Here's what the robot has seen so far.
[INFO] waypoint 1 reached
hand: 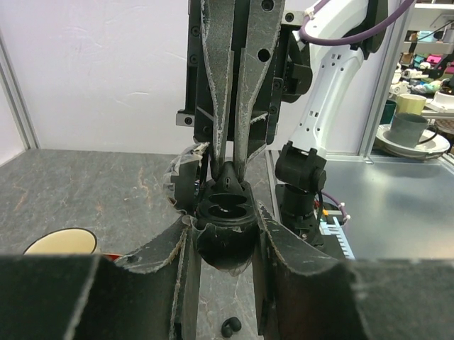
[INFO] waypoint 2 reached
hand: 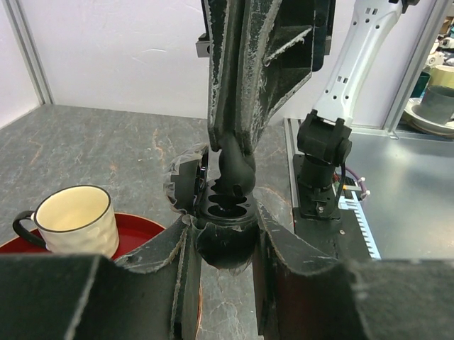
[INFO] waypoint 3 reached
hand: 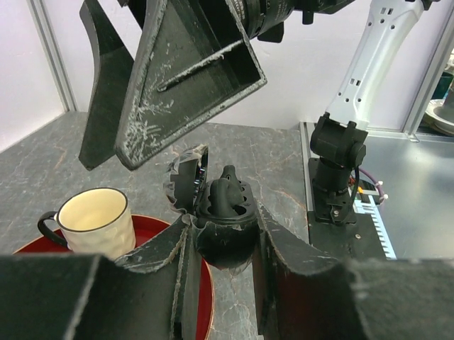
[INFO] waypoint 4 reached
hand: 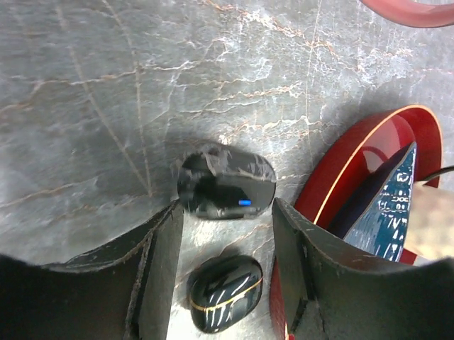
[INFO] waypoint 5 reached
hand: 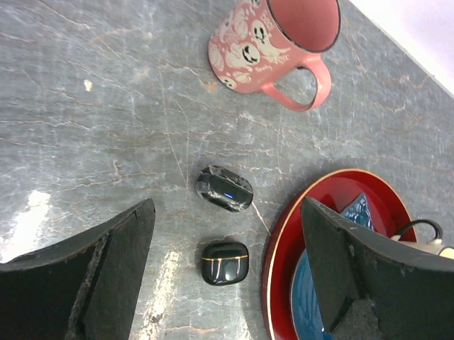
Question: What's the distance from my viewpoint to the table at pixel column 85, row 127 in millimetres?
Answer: 253

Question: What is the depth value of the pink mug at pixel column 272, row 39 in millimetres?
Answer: 232

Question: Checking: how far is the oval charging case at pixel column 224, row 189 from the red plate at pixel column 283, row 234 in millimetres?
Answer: 104

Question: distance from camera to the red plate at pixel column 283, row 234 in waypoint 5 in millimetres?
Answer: 335

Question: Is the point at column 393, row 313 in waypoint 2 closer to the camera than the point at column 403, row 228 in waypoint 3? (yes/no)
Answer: yes

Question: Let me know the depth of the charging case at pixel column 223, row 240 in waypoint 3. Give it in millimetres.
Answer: 96

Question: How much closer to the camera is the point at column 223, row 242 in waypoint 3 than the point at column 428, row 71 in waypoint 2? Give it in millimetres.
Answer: 767

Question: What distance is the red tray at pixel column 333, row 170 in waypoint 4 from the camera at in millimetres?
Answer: 208

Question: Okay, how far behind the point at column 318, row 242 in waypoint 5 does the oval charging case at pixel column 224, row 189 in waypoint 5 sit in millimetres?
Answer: 163

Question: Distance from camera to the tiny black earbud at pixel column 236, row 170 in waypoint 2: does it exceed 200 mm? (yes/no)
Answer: no

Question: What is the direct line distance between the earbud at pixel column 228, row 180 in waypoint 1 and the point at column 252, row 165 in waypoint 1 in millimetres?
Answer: 631

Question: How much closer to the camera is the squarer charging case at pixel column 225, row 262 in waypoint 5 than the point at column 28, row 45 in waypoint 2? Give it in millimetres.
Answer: 468

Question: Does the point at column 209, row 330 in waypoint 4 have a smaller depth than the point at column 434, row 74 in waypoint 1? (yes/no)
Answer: yes

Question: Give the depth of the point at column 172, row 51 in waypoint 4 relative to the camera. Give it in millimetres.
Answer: 131

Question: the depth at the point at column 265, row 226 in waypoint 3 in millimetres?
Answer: 105

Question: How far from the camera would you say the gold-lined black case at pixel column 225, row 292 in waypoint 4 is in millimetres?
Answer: 167

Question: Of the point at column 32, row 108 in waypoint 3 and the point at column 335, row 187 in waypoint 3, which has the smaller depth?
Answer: point at column 335, row 187 in waypoint 3

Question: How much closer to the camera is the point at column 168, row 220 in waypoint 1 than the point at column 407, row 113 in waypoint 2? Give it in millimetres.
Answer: 229

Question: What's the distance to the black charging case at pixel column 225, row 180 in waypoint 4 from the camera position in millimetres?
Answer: 137

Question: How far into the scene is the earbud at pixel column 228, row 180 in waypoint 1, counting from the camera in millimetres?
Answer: 138

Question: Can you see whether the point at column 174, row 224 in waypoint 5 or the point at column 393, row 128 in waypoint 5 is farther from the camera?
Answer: point at column 393, row 128 in waypoint 5

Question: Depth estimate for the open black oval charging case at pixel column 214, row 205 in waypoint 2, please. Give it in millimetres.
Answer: 108

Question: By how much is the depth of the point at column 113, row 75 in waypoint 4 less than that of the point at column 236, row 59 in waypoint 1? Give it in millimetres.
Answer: 51

